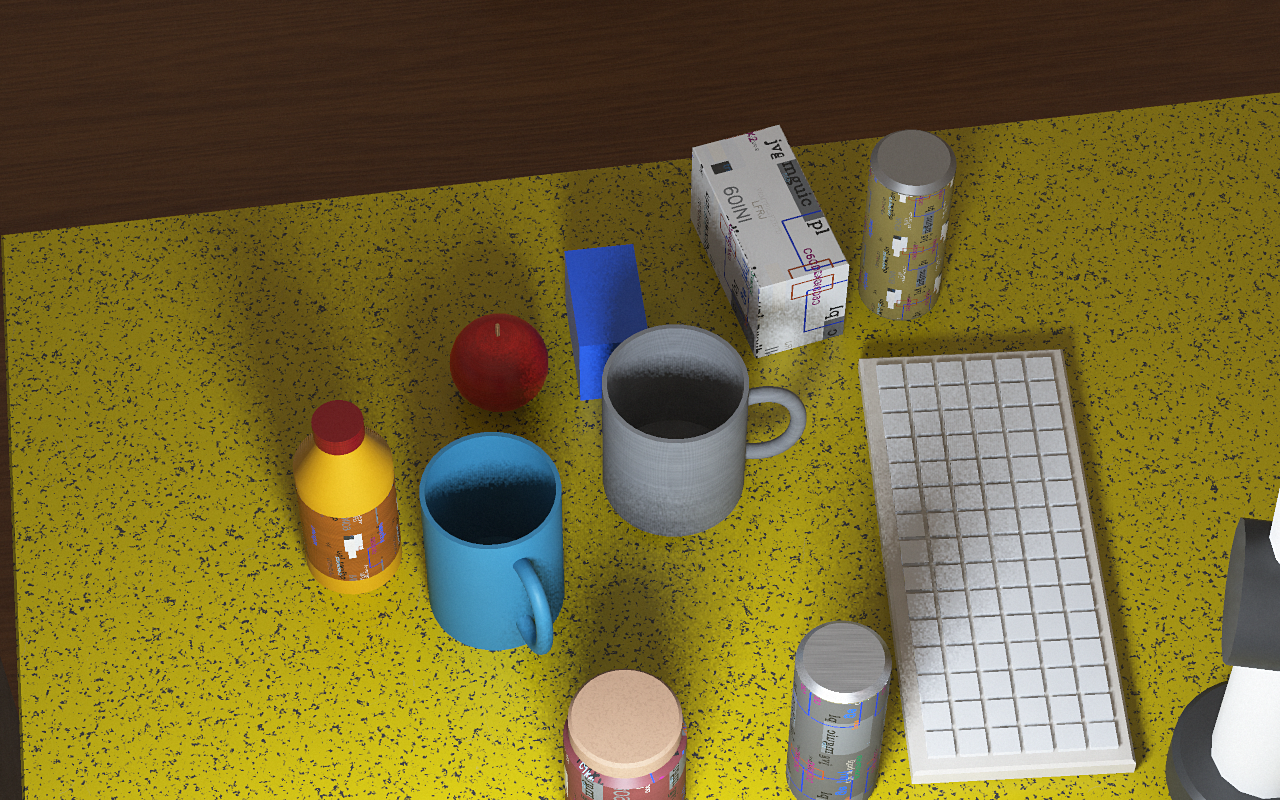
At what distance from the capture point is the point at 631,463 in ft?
6.140

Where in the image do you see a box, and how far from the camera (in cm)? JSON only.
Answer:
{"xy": [768, 241], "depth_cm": 196.3}

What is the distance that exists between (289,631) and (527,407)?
0.217 meters

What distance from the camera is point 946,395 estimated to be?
77.27 inches

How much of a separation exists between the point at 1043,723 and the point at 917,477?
0.610 feet

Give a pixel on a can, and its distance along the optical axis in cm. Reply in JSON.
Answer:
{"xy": [837, 712], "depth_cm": 171.0}

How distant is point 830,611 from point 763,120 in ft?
4.527

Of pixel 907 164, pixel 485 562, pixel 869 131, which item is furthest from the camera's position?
pixel 869 131

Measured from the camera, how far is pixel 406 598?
189.3cm

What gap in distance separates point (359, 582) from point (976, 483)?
383 mm

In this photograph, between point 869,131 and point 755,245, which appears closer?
point 755,245

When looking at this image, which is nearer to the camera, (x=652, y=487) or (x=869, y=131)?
(x=652, y=487)

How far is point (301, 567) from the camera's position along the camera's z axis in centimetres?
190.6

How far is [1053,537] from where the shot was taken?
1.904m

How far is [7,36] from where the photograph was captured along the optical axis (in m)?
3.269

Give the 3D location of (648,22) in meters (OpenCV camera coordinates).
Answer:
(0.009, -0.396, 3.284)

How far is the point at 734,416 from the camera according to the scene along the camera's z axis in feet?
6.073

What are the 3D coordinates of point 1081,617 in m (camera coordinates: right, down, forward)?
(0.263, 0.130, 1.867)

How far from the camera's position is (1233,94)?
3228 millimetres
